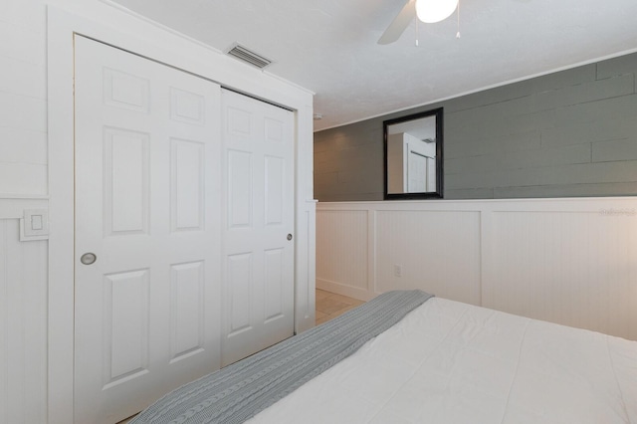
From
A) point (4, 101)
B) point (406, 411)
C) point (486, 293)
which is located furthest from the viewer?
point (486, 293)

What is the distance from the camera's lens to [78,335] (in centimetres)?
140

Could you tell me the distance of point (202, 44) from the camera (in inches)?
72.9

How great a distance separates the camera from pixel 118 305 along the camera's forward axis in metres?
1.53

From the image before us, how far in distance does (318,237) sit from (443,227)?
173 cm

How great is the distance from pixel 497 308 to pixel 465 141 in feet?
5.29

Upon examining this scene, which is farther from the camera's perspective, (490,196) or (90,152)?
(490,196)

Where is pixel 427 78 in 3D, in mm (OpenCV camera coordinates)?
(957, -1176, 2381)

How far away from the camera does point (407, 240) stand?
309 cm

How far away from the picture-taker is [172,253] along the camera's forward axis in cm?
173

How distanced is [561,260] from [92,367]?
3315mm

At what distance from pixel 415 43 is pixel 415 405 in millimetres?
2060

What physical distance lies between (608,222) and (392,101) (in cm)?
206

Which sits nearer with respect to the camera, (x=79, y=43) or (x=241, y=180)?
(x=79, y=43)

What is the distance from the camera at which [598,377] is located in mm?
942

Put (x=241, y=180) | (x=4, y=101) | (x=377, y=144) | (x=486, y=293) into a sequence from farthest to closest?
1. (x=377, y=144)
2. (x=486, y=293)
3. (x=241, y=180)
4. (x=4, y=101)

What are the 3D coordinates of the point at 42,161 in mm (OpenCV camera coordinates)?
(-1336, -243, 1312)

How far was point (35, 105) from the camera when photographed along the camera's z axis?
4.24 ft

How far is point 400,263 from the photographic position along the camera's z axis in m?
3.15

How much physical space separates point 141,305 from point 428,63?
2.63 m

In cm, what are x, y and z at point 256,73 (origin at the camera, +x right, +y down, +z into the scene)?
(-50, -111, 217)

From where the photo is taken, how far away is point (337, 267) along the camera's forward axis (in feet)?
12.2

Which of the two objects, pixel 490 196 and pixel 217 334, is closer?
pixel 217 334
